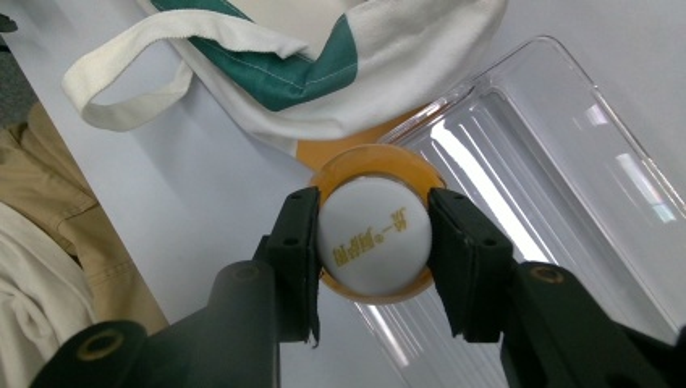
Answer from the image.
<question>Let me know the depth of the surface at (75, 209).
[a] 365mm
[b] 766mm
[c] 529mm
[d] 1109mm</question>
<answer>a</answer>
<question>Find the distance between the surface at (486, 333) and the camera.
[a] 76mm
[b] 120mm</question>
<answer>a</answer>
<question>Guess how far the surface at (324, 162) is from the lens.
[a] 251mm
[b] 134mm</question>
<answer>a</answer>
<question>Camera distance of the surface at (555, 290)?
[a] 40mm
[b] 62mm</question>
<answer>b</answer>
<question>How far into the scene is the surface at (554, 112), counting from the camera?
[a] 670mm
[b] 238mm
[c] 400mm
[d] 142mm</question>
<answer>b</answer>
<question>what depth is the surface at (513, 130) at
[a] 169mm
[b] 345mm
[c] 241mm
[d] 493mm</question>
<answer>c</answer>
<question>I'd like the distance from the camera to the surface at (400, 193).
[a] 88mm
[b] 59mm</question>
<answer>a</answer>
